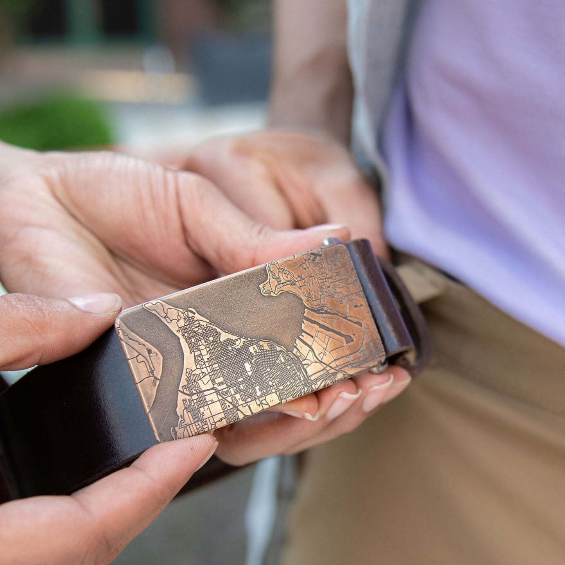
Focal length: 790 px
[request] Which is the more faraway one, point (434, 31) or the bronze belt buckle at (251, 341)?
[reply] Point (434, 31) is the more distant one.
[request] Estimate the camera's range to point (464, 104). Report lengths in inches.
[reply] I'd say 9.9 in.
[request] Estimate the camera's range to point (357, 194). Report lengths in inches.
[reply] It's about 11.2 in away.
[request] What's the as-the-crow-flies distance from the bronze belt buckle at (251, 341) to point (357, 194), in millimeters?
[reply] Just about 90 mm.
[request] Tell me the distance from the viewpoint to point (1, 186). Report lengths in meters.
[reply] About 0.257 m.
